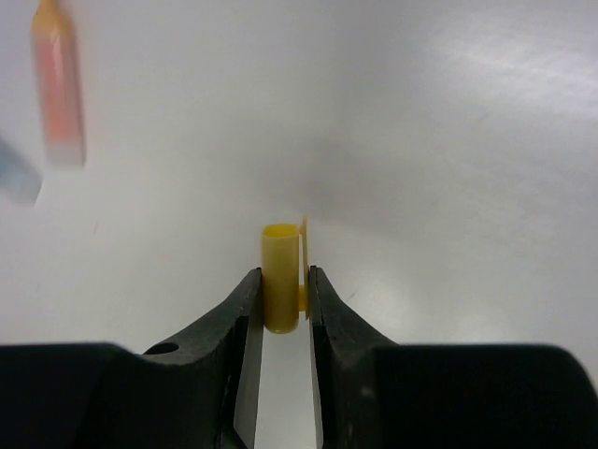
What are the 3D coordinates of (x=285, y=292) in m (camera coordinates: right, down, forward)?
(-0.006, 0.024, 0.134)

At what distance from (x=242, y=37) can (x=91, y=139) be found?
0.118 m

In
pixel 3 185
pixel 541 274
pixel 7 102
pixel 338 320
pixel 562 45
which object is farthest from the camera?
pixel 3 185

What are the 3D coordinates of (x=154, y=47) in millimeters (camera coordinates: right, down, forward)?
(-80, -98, 200)

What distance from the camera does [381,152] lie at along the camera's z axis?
0.178 metres

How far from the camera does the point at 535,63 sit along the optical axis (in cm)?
15.1

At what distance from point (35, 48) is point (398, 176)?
21.6cm

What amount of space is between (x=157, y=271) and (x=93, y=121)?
10.1 cm

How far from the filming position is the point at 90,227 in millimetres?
247

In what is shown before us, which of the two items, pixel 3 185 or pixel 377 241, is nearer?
pixel 377 241

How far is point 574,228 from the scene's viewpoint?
0.529 ft

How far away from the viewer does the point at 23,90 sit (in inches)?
9.26

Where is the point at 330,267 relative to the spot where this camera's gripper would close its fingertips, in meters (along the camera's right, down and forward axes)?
(0.021, 0.003, 0.052)

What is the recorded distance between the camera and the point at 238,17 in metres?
0.183

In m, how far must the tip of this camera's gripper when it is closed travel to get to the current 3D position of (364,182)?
0.066

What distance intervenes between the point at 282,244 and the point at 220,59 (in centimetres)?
11.6

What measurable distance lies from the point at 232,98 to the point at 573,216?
17.1 cm

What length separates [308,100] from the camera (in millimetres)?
182

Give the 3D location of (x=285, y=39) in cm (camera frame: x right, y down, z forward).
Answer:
(-0.7, -9.1, 17.9)

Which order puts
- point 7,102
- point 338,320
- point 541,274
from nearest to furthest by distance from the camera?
point 338,320, point 541,274, point 7,102

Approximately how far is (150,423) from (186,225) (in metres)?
0.191

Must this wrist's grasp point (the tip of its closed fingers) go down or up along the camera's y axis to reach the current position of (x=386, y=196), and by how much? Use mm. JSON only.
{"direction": "up", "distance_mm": 34}

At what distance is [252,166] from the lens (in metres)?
0.200

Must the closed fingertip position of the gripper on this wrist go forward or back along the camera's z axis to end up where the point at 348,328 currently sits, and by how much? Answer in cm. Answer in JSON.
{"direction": "back", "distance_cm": 6.4}

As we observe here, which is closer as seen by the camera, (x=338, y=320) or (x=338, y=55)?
(x=338, y=320)

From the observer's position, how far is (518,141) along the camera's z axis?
0.523ft

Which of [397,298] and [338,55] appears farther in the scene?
[397,298]
